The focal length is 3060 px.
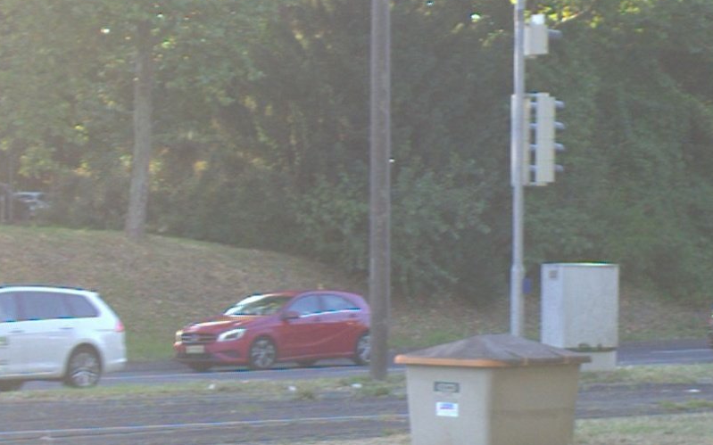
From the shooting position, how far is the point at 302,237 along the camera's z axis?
68568 millimetres

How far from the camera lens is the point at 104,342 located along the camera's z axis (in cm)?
4147

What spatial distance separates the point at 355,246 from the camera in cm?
6833

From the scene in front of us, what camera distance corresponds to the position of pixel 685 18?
7058 cm

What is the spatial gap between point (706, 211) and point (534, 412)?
54717 mm

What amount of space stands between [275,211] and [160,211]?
397 centimetres

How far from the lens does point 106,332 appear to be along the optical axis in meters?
41.5

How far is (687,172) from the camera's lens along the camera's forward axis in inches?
3010

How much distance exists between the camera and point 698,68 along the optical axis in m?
79.9

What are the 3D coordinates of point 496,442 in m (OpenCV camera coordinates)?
(1.04, 1.63, 22.71)

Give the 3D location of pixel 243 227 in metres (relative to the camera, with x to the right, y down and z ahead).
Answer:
(-2.56, 0.11, 68.93)

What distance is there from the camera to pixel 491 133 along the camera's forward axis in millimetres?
70410

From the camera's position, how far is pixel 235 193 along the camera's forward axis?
69945mm

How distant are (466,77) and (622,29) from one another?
4450mm

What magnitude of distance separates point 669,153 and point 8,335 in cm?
3783

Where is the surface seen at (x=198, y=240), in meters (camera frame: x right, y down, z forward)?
(-3.38, 0.39, 65.59)
